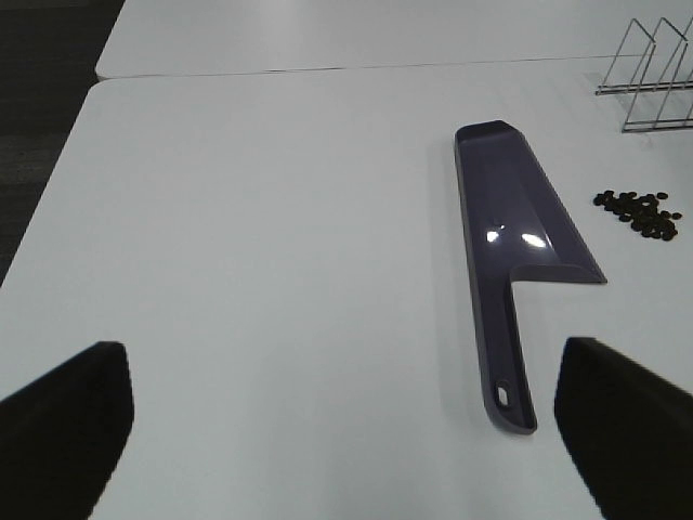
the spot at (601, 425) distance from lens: 104 millimeters.
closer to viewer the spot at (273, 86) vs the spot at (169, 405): The spot at (169, 405).
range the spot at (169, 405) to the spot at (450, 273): 249 millimeters.
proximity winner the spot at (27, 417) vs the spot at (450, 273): The spot at (27, 417).
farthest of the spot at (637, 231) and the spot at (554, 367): The spot at (637, 231).
